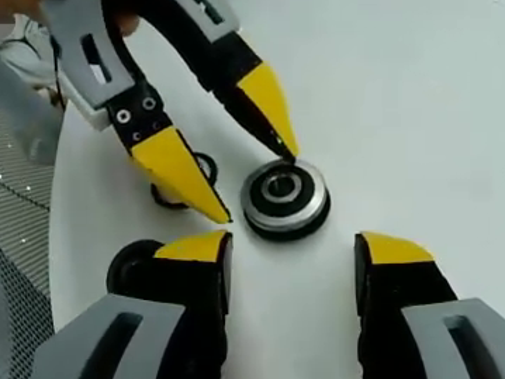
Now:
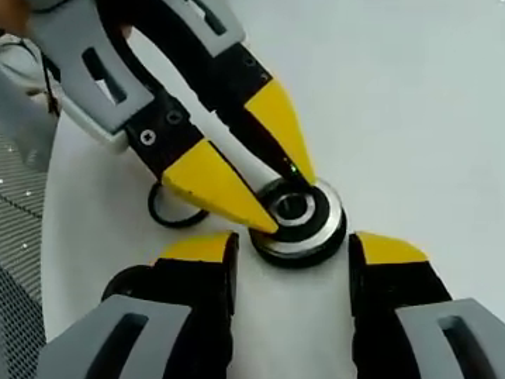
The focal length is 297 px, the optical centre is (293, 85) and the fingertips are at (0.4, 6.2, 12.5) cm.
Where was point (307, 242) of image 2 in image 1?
[293, 216]
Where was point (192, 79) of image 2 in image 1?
[191, 62]
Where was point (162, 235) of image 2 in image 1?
[162, 220]
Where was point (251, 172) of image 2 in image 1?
[243, 151]
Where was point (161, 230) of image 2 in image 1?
[162, 213]
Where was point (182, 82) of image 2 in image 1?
[182, 64]
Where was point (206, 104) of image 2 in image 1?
[204, 85]
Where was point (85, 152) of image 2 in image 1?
[89, 143]
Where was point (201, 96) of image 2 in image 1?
[200, 77]
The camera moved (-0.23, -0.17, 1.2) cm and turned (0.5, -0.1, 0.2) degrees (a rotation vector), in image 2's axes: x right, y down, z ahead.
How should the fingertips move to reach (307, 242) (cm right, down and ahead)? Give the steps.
Same point in image 1: (293, 216)
Lens distortion: too large to triangulate
Estimated depth ≈ 10.7 cm
Right of the camera ≈ 0.6 cm
Down from the camera ≈ 6.2 cm
From the fingertips = (right, down, depth) − fingertips = (0.6, 6.2, 10.7) − (0.4, 6.2, 12.5) = (0.2, 0.0, -1.8) cm
Would the fingertips close on that exact spot? yes
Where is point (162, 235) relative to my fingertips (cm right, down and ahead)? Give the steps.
Same point in image 1: (162, 220)
Lens distortion: too large to triangulate
Estimated depth ≈ 13.1 cm
Right of the camera ≈ -6.9 cm
Down from the camera ≈ 7.9 cm
From the fingertips = (right, down, depth) − fingertips = (-6.9, 7.9, 13.1) − (0.4, 6.2, 12.5) = (-7.3, 1.7, 0.6) cm
Would the fingertips close on that exact spot? no
